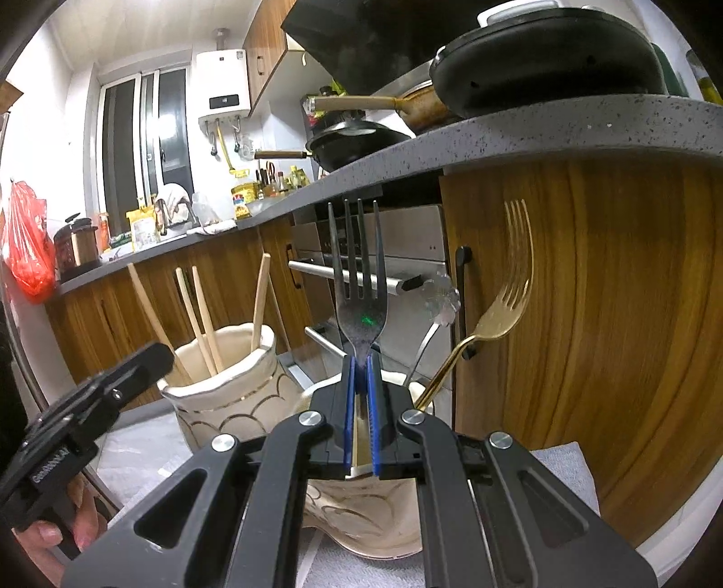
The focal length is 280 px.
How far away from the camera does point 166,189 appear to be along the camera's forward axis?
1.182 m

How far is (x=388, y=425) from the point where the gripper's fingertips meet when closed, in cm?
5.2

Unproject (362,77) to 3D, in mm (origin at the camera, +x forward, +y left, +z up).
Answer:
(901, -15, 918)

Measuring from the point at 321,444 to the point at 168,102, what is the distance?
7.613 feet

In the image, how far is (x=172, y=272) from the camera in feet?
3.344

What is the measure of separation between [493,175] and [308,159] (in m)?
1.548

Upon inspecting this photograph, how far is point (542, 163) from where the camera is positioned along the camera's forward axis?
0.195 metres

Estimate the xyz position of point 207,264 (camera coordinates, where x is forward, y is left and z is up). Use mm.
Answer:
(1103, 671, 144)

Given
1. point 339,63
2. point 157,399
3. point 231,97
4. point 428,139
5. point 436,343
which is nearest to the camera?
point 428,139

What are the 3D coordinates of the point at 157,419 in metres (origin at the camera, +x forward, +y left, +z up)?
(1.052, 1.032, -0.626)

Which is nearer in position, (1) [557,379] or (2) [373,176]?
(1) [557,379]

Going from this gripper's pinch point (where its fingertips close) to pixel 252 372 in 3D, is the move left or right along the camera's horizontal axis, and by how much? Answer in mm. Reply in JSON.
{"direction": "left", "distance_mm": 54}

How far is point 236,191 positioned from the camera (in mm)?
1434

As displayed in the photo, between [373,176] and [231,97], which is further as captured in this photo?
[231,97]

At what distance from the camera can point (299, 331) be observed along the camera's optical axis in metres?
1.098

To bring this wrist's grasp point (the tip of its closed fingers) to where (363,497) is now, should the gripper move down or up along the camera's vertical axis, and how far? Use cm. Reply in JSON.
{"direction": "down", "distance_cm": 5.5}

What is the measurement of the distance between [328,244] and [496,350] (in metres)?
0.436

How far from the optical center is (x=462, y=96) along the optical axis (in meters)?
0.212

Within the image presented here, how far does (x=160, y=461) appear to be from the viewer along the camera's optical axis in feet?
2.569

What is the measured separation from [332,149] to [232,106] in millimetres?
1095

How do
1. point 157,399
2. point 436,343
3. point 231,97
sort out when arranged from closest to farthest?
point 436,343 → point 157,399 → point 231,97

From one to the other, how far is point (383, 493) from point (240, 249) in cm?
124.1

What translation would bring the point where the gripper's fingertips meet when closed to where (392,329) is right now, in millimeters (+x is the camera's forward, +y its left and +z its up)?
(382, -62, -24)

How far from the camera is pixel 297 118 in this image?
1.450 meters

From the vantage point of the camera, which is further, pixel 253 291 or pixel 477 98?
pixel 253 291

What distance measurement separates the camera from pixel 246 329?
18.0 centimetres

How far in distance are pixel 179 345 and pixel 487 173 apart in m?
1.319
